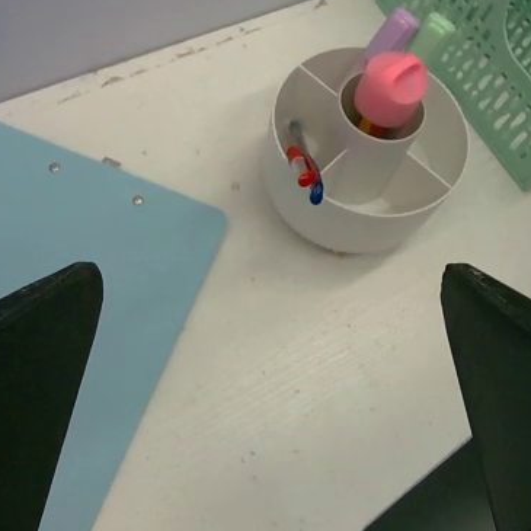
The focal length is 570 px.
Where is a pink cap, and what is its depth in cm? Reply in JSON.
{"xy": [393, 85], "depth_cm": 35.1}
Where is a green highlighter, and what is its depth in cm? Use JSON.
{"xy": [438, 29], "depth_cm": 40.7}
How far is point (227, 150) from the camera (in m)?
0.495
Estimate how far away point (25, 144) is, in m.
0.456
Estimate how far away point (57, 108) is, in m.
0.485
